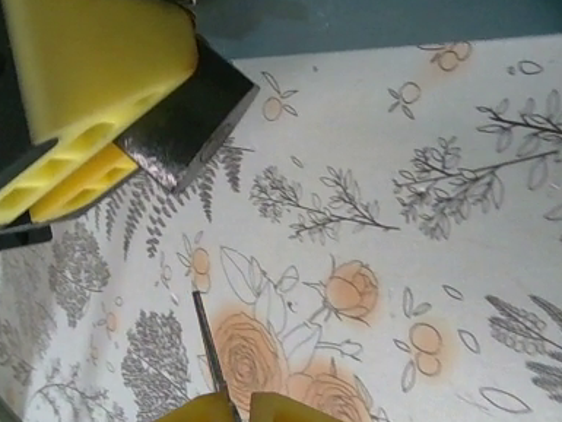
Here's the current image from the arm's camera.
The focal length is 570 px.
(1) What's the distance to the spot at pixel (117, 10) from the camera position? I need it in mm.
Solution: 113
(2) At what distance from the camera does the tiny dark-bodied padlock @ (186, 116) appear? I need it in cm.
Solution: 12.5
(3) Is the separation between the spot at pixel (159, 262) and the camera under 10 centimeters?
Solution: No.
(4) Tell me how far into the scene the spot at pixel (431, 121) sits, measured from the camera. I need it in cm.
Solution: 14.9
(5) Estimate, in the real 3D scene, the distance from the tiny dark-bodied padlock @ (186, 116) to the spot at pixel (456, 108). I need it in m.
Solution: 0.067
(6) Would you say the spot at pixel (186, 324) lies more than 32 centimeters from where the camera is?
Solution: No.
